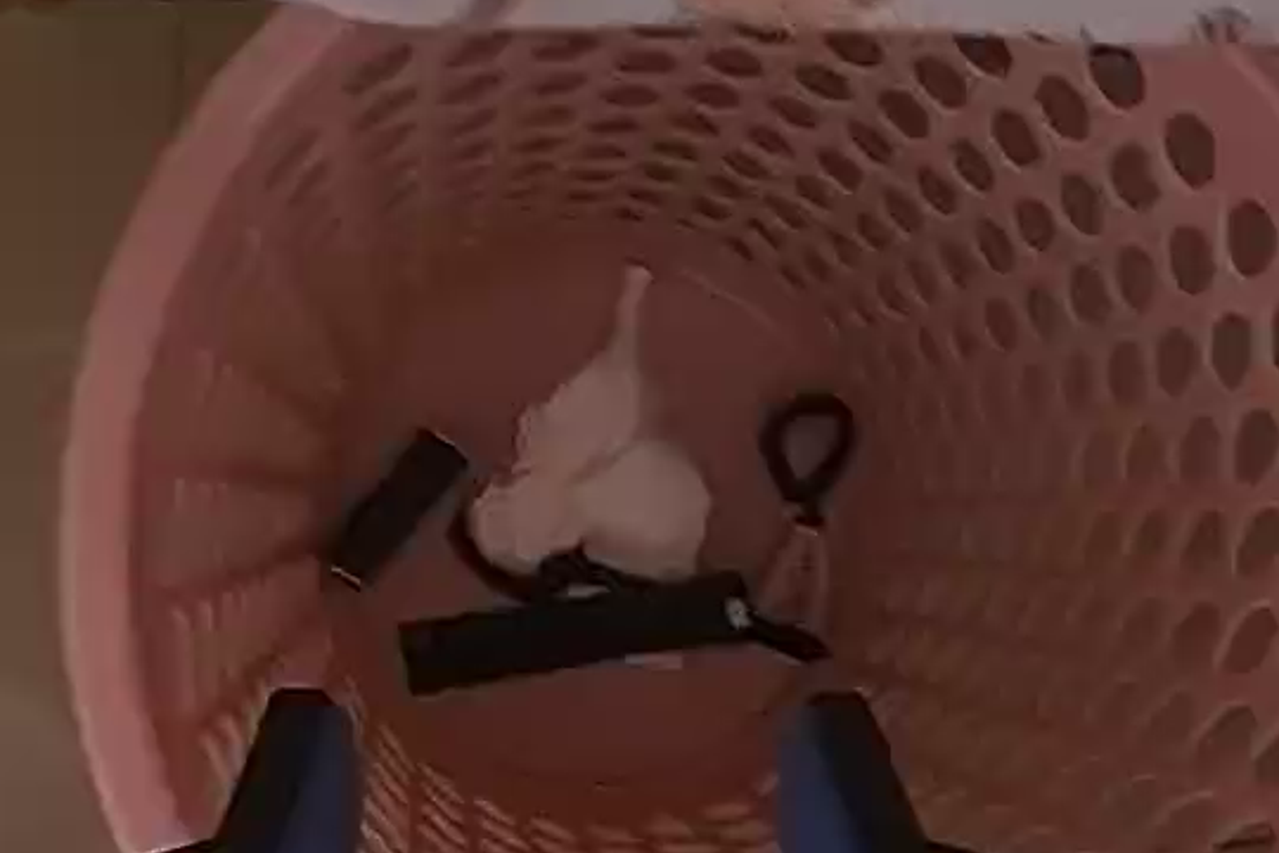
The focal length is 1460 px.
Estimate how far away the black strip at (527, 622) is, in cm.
43.6
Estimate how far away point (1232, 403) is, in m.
0.293
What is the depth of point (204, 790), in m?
0.226
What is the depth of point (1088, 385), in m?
0.339
